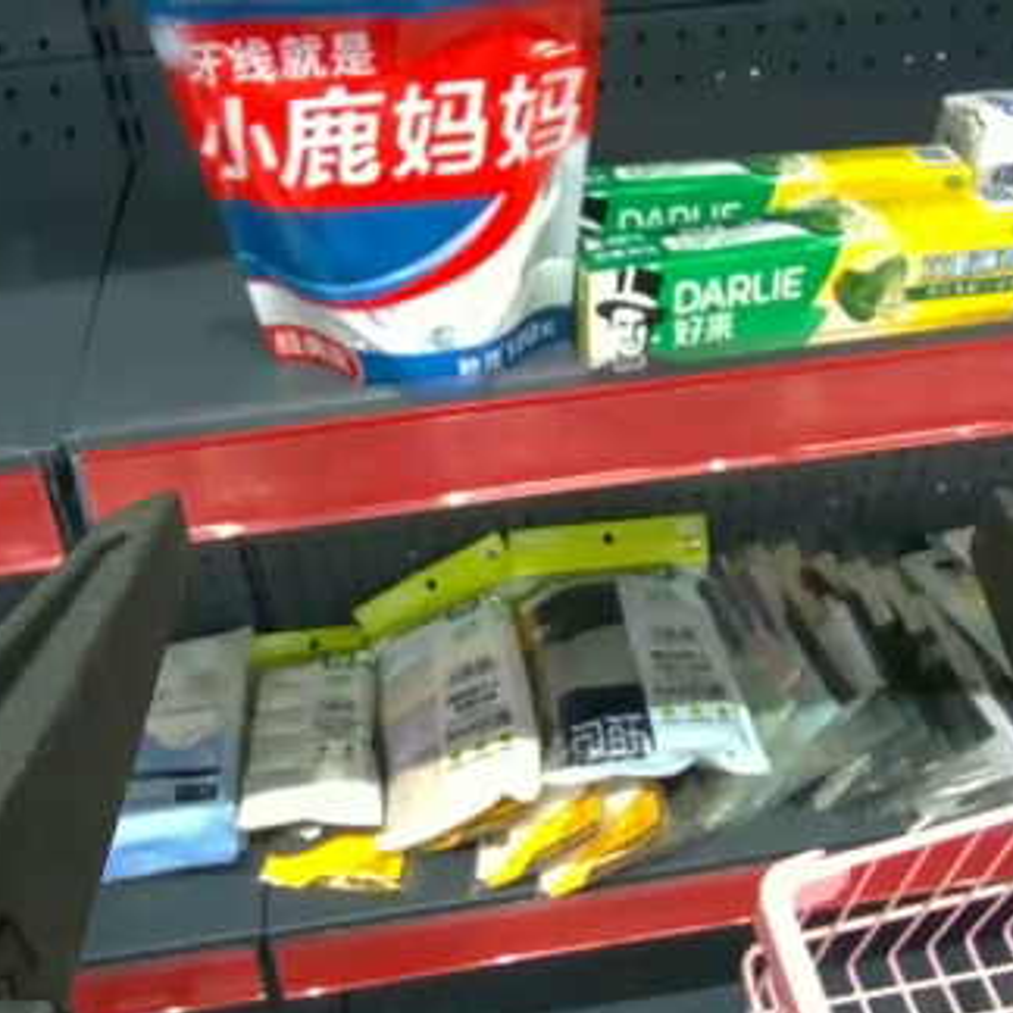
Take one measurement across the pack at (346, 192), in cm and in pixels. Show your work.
Actual span ~ 13.1 cm
Opposite edges: (214, 192), (579, 192)
Apparent span = 579 - 214 = 365 px
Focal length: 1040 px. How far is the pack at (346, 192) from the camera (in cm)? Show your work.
Depth = focal length * actual span / apparent span = 1040 * 13.1 / 365 = 37.3 cm
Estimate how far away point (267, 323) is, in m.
0.415
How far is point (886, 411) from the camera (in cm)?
42.8
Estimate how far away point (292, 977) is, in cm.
70.5
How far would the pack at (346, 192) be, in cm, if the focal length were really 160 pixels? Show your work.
Depth = focal length * actual span / apparent span = 160 * 13.1 / 365 = 5.7 cm
